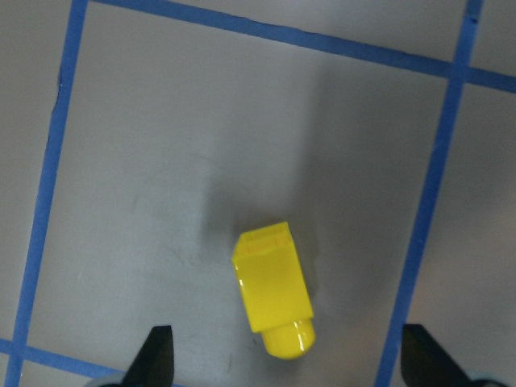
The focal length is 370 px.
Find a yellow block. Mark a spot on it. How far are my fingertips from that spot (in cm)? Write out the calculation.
Where the fingertips would meet: at (289, 329), depth ≈ 16.0 cm
Yellow block: at (266, 261), depth ≈ 18.3 cm
Forward = object depth - fingertip depth = 18.3 - 16.0 = 2.3 cm
Right of the fingertips ≈ -0.9 cm
Down from the fingertips ≈ -2.5 cm
Total distance = √(forward² + right² + down²) = √(2.3² + (-0.9)² + (-2.5)²) = 3.5 cm
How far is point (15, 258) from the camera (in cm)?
24.9
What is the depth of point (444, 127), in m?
0.231
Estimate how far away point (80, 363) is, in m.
0.253
